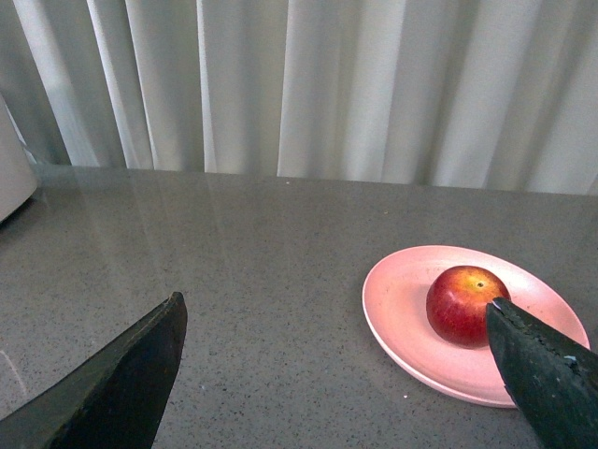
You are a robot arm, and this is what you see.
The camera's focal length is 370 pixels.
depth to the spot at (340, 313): 42.7cm.
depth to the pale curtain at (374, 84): 63.6cm.
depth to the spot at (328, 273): 49.0cm.
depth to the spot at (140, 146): 76.4cm.
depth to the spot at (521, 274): 45.0cm.
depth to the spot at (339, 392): 34.1cm.
